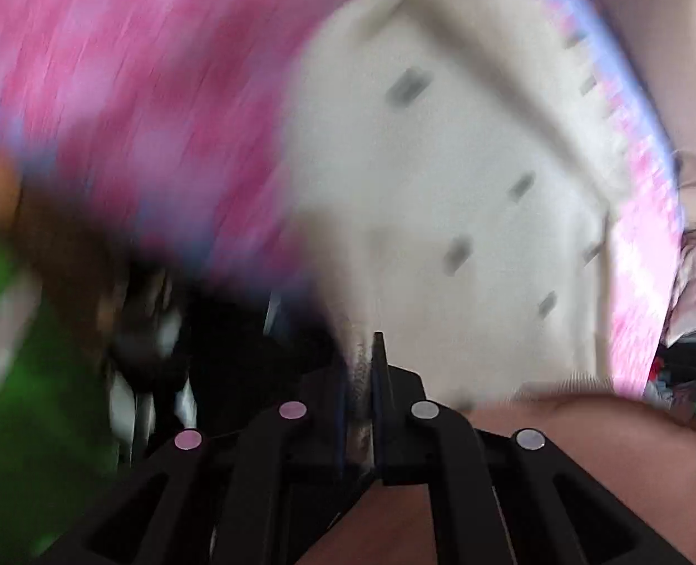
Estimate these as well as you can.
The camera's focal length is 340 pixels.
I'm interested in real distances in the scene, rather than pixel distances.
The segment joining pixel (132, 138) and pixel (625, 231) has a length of 618 mm.
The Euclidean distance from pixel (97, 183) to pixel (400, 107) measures 173 mm.
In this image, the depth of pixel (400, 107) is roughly 170 mm.
